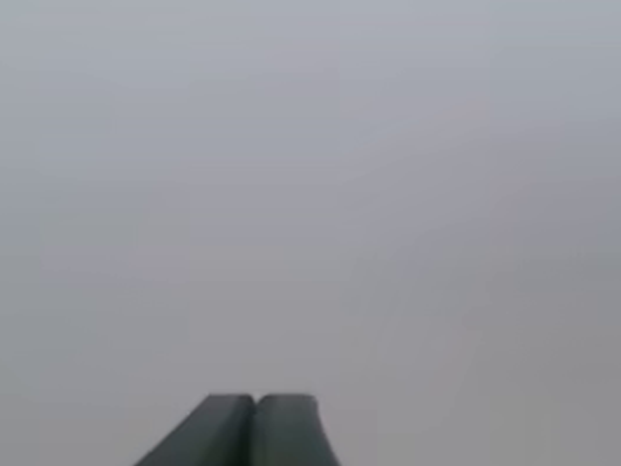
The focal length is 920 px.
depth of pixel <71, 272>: 0.502 meters
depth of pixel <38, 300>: 0.509 meters
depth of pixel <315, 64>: 0.460 meters
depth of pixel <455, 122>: 0.470 meters
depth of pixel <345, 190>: 0.484 meters
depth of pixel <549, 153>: 0.475 meters
